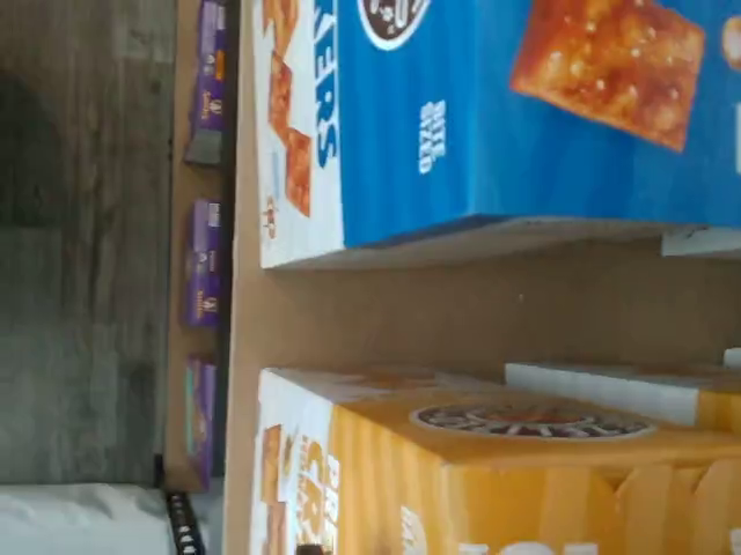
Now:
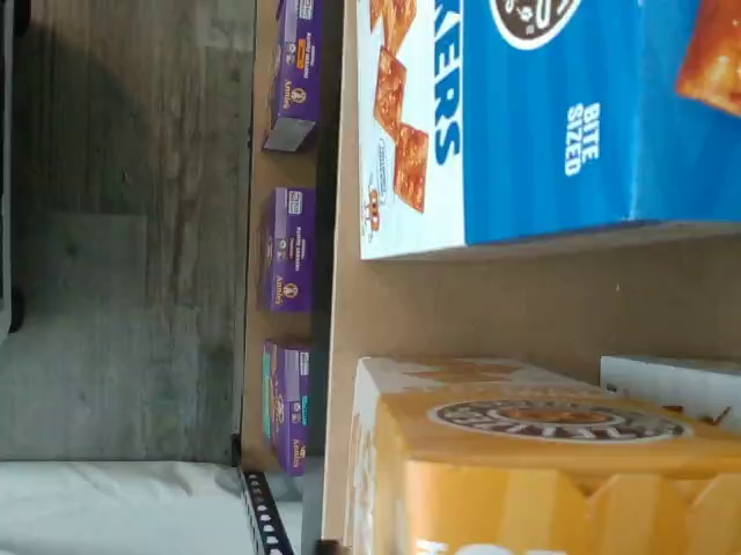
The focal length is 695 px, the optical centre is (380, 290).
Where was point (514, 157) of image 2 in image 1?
[380, 158]
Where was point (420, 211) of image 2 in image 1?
[307, 216]
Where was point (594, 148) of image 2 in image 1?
[441, 145]
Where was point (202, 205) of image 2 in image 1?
[120, 218]
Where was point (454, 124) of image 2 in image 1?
[331, 126]
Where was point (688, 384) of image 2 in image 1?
[582, 386]
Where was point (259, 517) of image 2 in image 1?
[180, 539]
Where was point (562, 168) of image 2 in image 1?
[417, 166]
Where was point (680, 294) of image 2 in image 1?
[580, 299]
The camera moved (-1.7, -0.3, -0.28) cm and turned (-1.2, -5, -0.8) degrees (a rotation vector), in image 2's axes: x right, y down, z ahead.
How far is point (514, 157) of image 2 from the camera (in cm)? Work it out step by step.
In image 1: (380, 158)
Lens distortion: small
Without the rotation = (380, 158) rotated by (1.2, 5, 0.8) degrees = (443, 143)
Shift in x = 443 - 514 = -71 px
Pixels from centre = 443 - 380 = 63 px
Depth = (focal length * move right - pixels from centre * move ahead) / shift = (695 * (-1.7) - 63 * (-0.28)) / (-71) = (-1181.5 - (-17.64)) / (-71) = -1163.86 / (-71) = 16.4 cm
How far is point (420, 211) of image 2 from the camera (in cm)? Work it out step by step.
In image 1: (307, 216)
Lens distortion: small
Without the rotation = (307, 216) rotated by (1.2, 5, 0.8) degrees = (369, 201)
Shift in x = 369 - 420 = -51 px
Pixels from centre = 369 - 380 = -11 px
Depth = (focal length * move right - pixels from centre * move ahead) / shift = (695 * (-1.7) - (-11) * (-0.28)) / (-51) = (-1181.5 - 3.08) / (-51) = -1184.58 / (-51) = 23.2 cm
